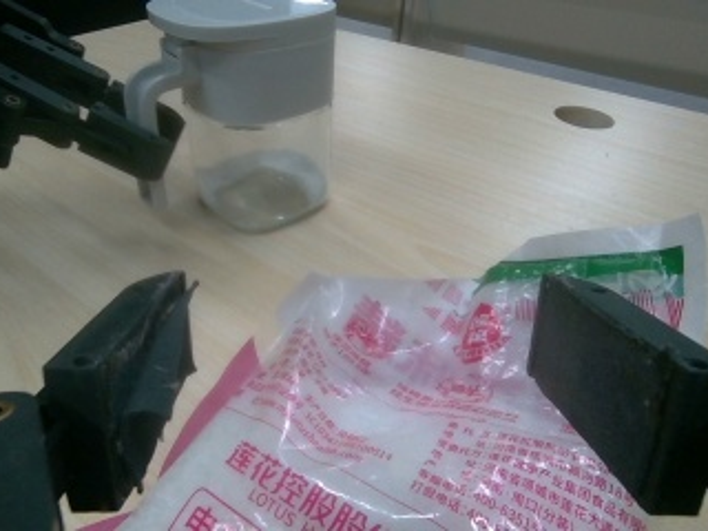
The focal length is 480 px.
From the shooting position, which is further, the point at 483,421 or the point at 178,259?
the point at 178,259

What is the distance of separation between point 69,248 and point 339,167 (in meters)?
0.187

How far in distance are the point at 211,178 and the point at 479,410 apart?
0.184 metres

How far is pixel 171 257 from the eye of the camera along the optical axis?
262 millimetres

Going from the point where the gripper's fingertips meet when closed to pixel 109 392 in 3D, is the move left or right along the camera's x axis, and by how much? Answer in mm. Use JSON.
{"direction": "left", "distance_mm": 33}

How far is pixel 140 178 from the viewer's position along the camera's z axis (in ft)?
0.741

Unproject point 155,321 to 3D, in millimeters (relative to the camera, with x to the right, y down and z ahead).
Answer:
(-34, 10, 79)

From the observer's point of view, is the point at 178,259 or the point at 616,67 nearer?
the point at 178,259

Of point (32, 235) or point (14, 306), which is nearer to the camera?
point (14, 306)

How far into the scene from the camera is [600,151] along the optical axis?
0.397m

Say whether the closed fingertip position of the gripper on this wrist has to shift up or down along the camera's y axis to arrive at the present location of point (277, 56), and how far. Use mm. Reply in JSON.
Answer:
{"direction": "up", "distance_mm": 105}

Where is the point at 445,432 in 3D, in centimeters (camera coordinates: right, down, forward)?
(2.7, 4.9, 14.5)

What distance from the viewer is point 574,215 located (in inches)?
12.63

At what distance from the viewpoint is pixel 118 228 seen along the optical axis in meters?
0.279

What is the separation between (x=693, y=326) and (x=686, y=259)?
30 mm

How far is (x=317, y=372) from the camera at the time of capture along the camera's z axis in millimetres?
160

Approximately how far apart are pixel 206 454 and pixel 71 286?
158 millimetres

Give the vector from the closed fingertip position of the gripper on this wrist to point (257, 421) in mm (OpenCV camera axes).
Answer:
(-28, 39, 25)

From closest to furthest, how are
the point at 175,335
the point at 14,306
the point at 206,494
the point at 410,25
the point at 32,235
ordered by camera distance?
the point at 175,335, the point at 206,494, the point at 14,306, the point at 32,235, the point at 410,25

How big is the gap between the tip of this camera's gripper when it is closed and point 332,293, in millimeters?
85

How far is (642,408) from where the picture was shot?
74 millimetres

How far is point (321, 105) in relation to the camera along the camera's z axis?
0.253 m

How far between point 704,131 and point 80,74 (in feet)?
1.595

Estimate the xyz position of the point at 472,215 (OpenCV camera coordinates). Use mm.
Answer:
(74, -32, 313)

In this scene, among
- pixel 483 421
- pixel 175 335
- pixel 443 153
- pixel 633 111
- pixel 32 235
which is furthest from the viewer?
pixel 633 111

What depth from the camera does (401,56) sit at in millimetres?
553

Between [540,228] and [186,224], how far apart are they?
0.218 m
